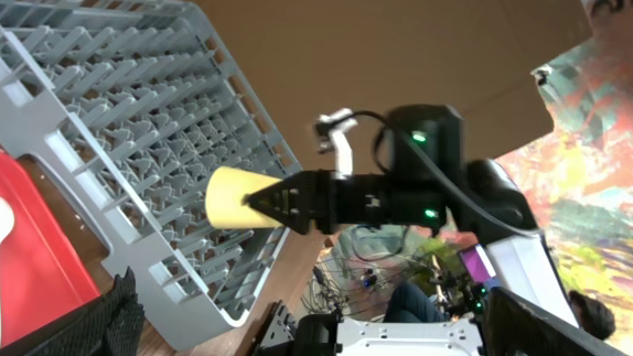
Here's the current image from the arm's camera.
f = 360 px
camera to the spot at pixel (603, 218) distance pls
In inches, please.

125.4 inches

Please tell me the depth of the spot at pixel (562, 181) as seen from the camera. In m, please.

3.244 metres

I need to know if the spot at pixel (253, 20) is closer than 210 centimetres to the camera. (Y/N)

Y

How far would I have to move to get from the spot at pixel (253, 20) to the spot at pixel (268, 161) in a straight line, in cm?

39.1 centimetres

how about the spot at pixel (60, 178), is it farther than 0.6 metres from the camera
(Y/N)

N

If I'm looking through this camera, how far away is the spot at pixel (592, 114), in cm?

311.0 centimetres

